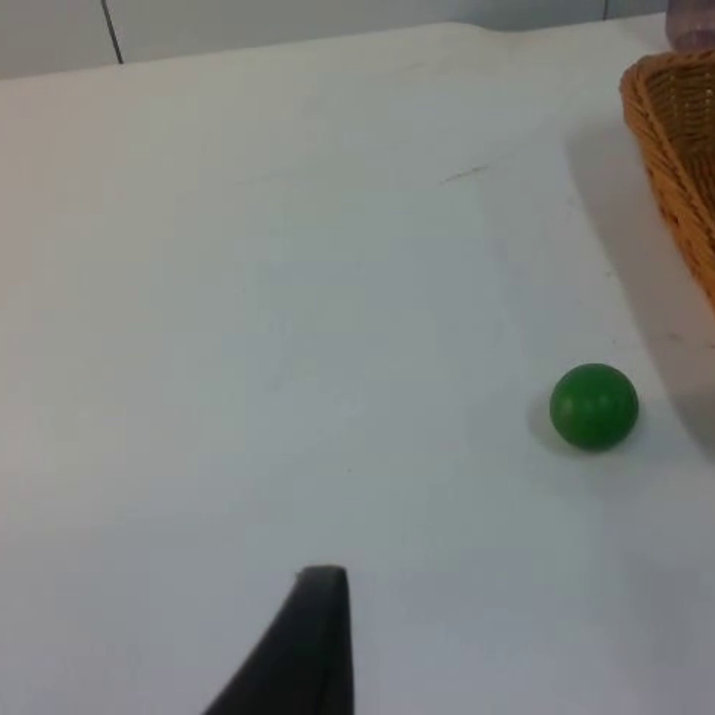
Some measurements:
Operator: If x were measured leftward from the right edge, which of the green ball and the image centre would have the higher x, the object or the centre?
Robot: The centre.
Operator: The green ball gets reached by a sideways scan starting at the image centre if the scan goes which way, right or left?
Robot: Right.
